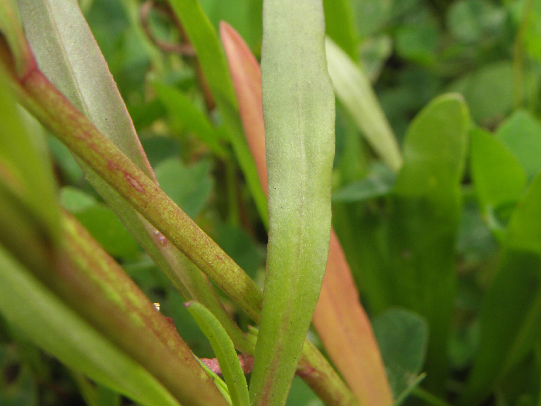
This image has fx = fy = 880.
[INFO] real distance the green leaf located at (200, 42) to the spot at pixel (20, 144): 5cm
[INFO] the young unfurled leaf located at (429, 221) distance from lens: 14cm
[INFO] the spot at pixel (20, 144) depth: 7cm
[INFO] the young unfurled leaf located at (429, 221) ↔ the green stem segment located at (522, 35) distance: 5cm
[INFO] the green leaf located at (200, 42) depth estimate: 12cm
